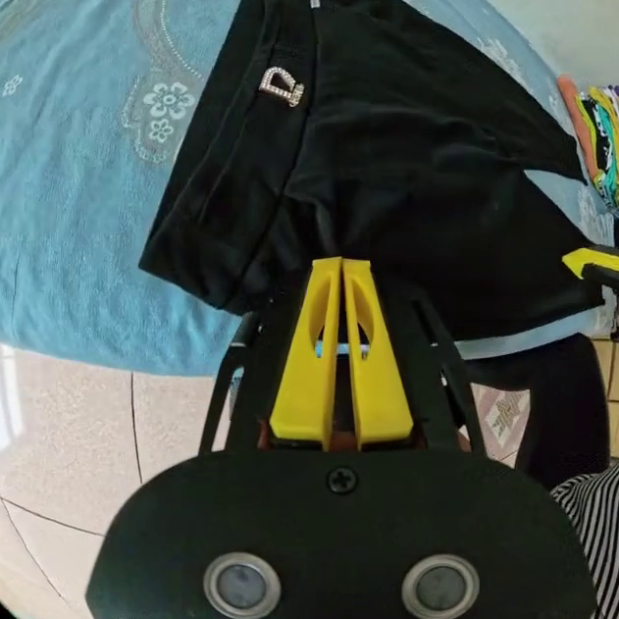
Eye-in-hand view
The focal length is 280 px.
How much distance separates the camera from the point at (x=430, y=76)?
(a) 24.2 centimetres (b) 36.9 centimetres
a
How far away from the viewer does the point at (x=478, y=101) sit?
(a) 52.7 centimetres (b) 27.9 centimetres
b
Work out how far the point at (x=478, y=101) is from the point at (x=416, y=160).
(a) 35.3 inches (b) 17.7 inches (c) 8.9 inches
c
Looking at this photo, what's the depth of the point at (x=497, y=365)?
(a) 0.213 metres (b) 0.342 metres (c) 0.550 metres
c
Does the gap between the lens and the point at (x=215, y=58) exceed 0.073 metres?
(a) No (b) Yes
b
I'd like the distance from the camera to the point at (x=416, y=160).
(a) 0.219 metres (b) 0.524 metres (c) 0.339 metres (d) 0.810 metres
a
